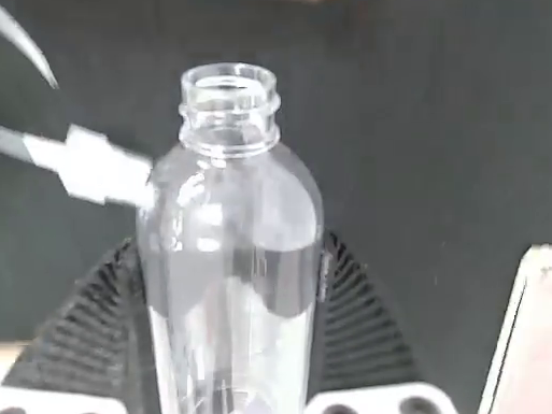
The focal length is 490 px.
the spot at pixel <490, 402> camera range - 315 mm
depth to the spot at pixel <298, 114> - 242 mm
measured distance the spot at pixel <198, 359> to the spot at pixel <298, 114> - 151 mm
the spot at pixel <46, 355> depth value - 89 mm
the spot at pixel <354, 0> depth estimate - 234 mm
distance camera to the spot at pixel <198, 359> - 120 mm
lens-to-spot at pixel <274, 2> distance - 224 mm
